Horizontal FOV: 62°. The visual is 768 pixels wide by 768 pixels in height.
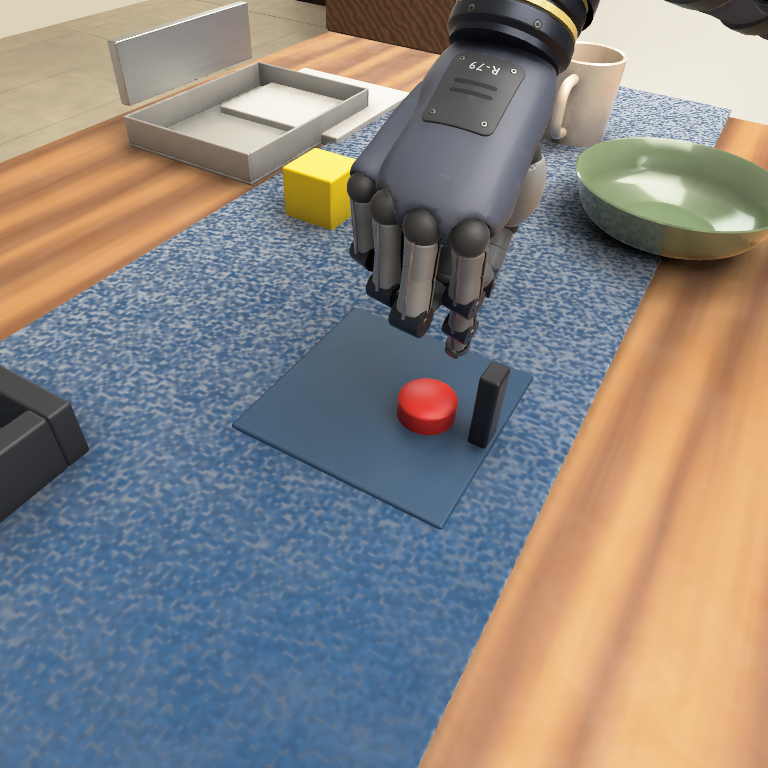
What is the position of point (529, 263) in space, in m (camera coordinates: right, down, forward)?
(0.120, -0.099, 0.526)

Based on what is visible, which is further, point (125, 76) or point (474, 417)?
point (125, 76)

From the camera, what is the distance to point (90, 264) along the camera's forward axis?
0.510 meters

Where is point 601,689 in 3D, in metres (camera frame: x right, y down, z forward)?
(0.096, 0.135, 0.284)

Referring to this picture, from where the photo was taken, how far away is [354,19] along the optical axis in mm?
3110

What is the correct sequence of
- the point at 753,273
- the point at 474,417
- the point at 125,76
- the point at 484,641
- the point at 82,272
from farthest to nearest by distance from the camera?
1. the point at 125,76
2. the point at 753,273
3. the point at 82,272
4. the point at 474,417
5. the point at 484,641

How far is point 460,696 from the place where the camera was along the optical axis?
0.279m

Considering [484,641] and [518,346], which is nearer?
[484,641]

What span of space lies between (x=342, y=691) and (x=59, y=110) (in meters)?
2.964

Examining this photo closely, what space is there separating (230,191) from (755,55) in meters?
0.972

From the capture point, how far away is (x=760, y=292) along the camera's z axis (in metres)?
0.520

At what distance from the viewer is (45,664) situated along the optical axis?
0.276 m

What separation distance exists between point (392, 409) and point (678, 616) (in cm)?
18.8

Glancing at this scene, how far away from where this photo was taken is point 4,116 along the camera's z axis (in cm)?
255.3

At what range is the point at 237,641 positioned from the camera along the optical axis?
0.286 m

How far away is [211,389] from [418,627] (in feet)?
0.648

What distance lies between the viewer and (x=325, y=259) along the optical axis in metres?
0.518

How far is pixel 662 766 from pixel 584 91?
619 mm

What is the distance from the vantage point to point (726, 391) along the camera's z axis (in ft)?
1.413

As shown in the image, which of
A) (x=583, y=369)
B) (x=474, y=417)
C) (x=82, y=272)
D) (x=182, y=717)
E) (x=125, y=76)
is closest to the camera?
(x=182, y=717)

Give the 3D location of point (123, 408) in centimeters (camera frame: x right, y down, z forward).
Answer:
(-15.8, 1.5, 38.8)

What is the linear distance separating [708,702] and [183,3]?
15.092ft

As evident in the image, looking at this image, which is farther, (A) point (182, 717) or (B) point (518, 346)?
(B) point (518, 346)
